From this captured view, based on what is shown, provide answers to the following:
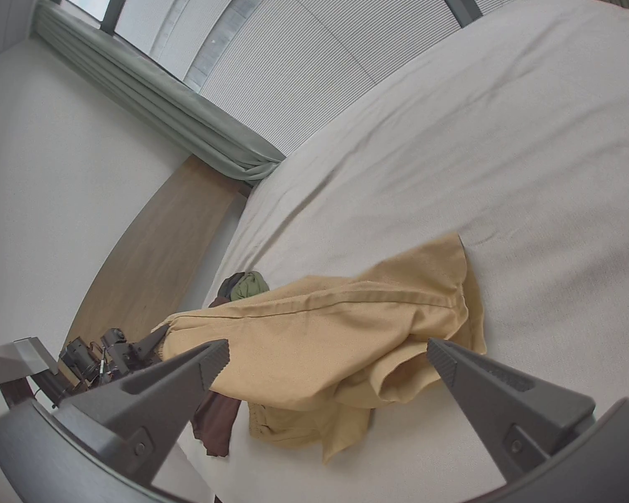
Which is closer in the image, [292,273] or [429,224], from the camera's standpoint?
[429,224]

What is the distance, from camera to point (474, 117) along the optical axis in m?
0.289

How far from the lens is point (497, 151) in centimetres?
23.0

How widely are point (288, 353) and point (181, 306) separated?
95.2cm

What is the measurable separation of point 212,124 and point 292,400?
136.0 centimetres

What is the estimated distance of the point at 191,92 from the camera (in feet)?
3.098

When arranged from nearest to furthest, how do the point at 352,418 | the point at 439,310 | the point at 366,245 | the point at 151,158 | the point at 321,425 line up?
the point at 439,310 → the point at 352,418 → the point at 321,425 → the point at 366,245 → the point at 151,158

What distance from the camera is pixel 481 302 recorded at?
0.560 ft

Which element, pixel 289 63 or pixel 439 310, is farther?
pixel 289 63

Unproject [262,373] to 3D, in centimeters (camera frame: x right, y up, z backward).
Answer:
(-5.4, -12.4, -20.2)

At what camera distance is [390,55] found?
793 millimetres

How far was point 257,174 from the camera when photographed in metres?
1.278

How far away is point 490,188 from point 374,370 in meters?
0.263

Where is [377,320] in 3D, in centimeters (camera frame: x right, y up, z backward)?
(5.7, -6.4, -18.9)

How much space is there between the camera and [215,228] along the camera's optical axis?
116.0 centimetres

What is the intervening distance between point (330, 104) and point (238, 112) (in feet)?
1.870

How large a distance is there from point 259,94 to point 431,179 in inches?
46.72

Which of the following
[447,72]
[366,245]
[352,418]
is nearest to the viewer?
[352,418]

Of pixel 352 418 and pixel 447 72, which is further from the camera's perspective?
pixel 447 72

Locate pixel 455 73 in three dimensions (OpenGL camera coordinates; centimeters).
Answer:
(37.9, 47.8, -39.3)

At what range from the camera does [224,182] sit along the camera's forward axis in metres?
1.306

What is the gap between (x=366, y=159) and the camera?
0.505 meters

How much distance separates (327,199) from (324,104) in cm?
85.3
